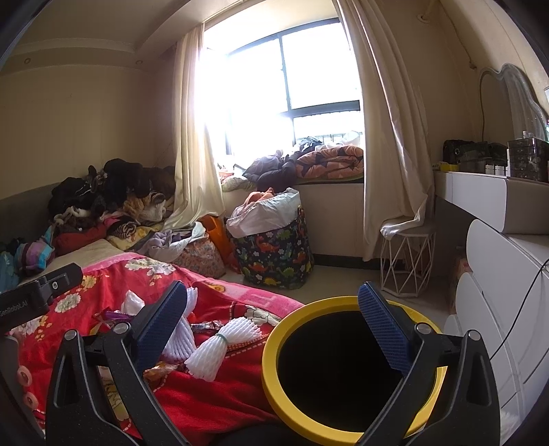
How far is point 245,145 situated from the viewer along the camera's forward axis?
8.329 ft

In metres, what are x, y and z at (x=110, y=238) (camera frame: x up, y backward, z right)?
(-0.109, -1.351, -1.343)

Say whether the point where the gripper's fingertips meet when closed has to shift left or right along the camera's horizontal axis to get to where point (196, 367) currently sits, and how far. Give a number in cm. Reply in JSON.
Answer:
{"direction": "left", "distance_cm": 9.6}

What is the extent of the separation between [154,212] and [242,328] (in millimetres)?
1705

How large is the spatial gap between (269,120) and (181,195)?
4.421 ft

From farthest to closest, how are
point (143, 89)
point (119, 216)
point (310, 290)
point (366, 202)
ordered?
point (143, 89), point (119, 216), point (310, 290), point (366, 202)

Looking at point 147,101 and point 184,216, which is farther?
point 147,101

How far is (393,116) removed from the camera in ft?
2.963

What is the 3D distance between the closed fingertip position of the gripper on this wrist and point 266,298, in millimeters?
333

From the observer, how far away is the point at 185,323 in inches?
11.32

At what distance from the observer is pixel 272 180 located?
1568 mm

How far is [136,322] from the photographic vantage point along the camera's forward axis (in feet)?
0.233

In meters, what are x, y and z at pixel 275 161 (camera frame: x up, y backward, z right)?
(0.510, -1.648, 0.020)

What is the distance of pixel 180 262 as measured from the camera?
137.0 centimetres

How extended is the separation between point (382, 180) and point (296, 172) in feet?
2.122

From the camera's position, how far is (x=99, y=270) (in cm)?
55.7

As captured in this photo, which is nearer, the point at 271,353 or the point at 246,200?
the point at 271,353

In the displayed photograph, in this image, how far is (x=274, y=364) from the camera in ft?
0.713

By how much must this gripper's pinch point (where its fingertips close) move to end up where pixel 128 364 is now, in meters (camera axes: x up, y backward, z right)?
(-0.010, 0.084, -0.049)

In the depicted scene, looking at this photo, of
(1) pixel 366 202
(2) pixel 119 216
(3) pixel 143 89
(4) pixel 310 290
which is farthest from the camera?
(3) pixel 143 89

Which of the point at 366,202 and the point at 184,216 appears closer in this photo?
the point at 366,202

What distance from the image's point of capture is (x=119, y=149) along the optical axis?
194.3 cm

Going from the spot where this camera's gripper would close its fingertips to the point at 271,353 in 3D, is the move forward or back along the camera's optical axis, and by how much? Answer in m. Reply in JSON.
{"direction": "forward", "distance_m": 0.106}

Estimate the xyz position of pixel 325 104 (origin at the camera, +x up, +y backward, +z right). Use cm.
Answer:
(127.7, -191.4, 54.7)

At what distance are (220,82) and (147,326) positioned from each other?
10.116 feet

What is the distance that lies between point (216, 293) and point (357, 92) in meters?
2.223

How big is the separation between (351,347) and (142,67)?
3496 mm
